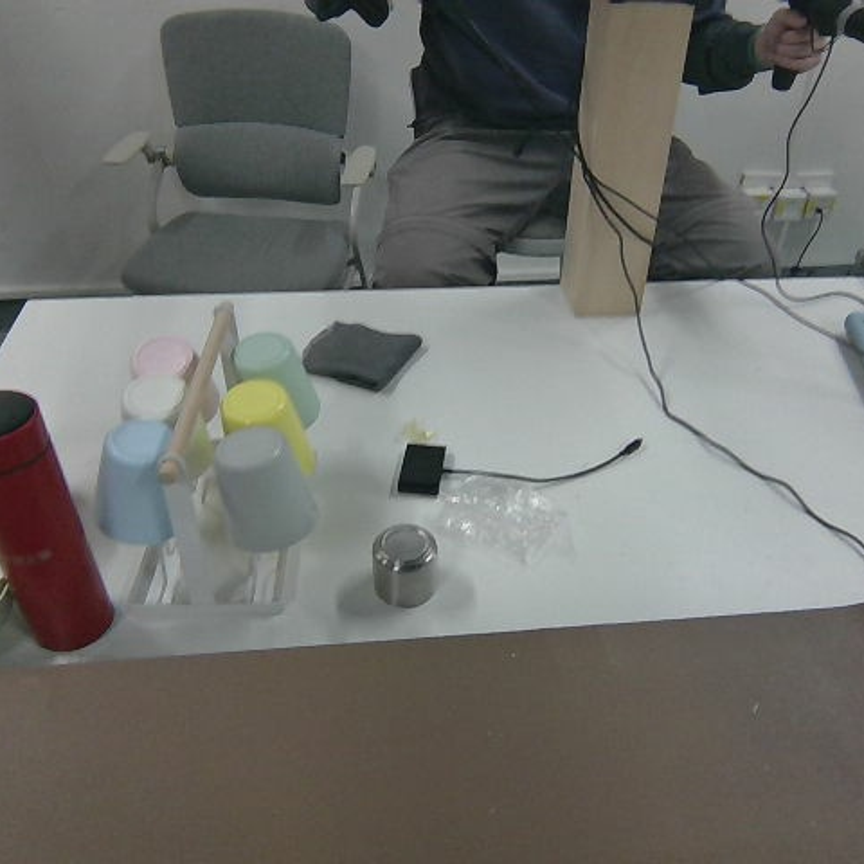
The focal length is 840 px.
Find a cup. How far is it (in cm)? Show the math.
Location: (254, 404)
Edge pixels: (225, 395), (305, 436)
Apparent size = sqrt((305 - 225)^2 + (436 - 395)^2) = 90 px
Real size ≈ 8.7 cm
Distance from the camera = focal length * real size / apparent size = 840 * 8.7 / 90 = 81.2 cm
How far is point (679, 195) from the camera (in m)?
1.349
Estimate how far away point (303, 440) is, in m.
0.839
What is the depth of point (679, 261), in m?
1.337
